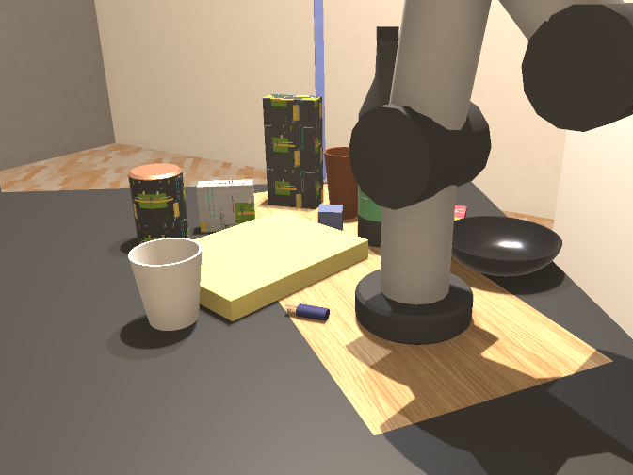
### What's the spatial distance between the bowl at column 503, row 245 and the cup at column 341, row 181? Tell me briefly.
Approximately 0.269 metres.

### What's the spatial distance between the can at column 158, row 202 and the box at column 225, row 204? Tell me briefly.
Approximately 0.110 metres.

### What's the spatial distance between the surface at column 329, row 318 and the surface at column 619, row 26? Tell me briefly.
Approximately 0.406 metres.

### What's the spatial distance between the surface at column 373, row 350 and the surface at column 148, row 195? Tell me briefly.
Approximately 0.407 metres.

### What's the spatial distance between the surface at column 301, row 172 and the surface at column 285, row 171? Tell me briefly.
Approximately 0.029 metres.

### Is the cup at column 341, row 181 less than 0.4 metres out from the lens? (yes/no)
No

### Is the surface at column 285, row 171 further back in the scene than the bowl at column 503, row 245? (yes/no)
Yes

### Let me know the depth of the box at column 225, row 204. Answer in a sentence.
I'd say 0.916 metres.

